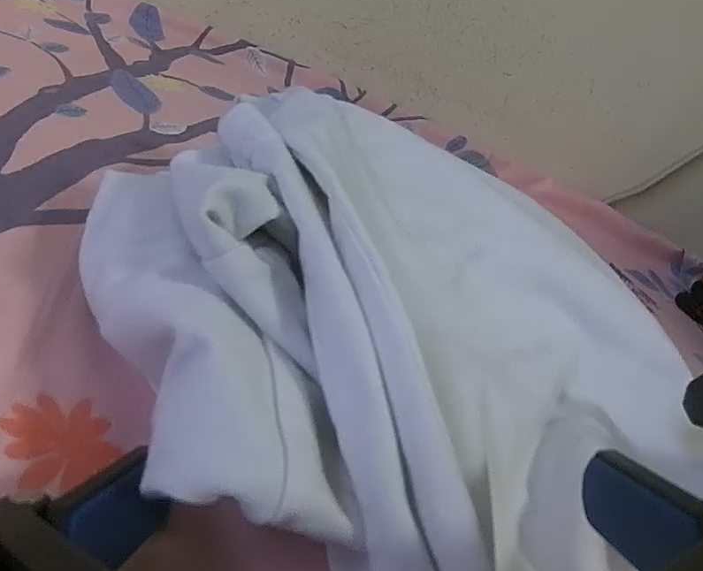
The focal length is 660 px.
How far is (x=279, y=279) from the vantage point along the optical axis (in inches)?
6.15

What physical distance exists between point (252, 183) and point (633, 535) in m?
0.115

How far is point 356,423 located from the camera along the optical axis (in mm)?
133

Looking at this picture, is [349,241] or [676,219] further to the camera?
[676,219]

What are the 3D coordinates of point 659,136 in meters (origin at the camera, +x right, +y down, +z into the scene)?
(0.283, -0.140, 0.559)

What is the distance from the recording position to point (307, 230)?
0.516ft

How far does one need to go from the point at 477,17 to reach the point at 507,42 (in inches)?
1.33

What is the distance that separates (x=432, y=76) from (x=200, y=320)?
16.60 inches

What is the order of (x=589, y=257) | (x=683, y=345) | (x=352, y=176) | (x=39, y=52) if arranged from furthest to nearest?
(x=683, y=345) → (x=39, y=52) → (x=589, y=257) → (x=352, y=176)

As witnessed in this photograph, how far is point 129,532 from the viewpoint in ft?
0.396

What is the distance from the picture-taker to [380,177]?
235 mm

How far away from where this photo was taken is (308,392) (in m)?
0.144

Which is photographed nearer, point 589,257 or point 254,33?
point 589,257

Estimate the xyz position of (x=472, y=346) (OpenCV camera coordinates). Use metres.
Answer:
(0.038, 0.019, 0.206)

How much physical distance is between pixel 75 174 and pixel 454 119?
0.363m

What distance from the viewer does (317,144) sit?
182 mm

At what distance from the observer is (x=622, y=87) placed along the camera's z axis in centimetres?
52.7

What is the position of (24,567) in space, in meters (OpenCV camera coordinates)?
(-0.044, 0.037, 0.075)

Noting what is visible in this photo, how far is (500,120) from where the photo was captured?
53.8 centimetres

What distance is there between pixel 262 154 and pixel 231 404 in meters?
0.075

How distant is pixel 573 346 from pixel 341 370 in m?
0.133

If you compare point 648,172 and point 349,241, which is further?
point 648,172

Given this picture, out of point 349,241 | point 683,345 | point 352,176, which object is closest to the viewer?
point 349,241
